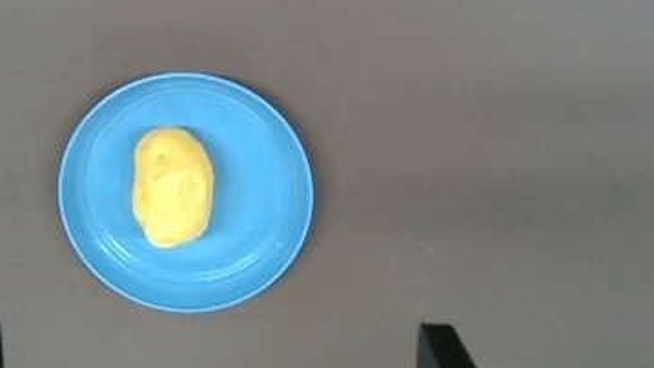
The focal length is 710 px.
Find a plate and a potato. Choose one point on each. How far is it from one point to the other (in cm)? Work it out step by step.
Plate: at (259, 245), depth ≈ 56.6 cm
Potato: at (172, 184), depth ≈ 51.7 cm
Gap across the image ≈ 8.4 cm
Depth gap = 56.6 − 51.7 = 4.9 cm
Distance = √(gap across the image² + depth gap²) = √(8.4² + 4.9²) = 9.7 cm
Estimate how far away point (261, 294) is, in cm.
58.5
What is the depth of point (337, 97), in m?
0.550
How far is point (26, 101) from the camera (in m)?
0.554
